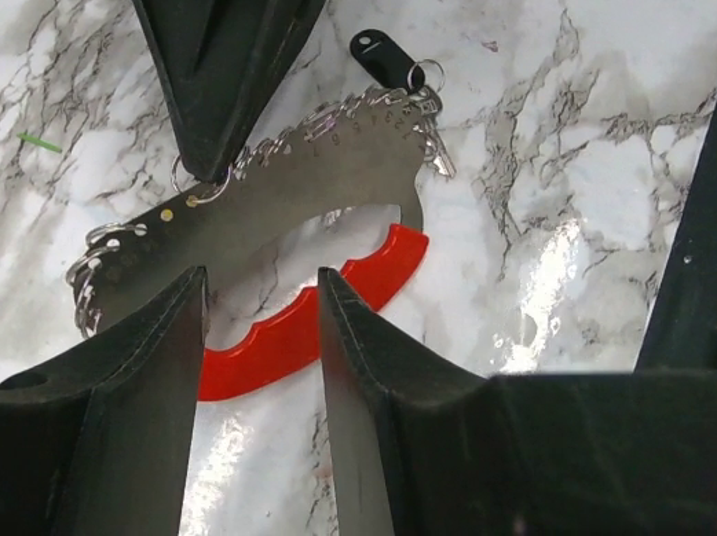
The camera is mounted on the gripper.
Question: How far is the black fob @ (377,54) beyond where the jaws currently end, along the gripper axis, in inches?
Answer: 6.4

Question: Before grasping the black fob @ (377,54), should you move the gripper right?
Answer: Yes.

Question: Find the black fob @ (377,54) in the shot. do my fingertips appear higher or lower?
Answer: Lower.

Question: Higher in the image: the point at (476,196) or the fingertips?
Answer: The point at (476,196).

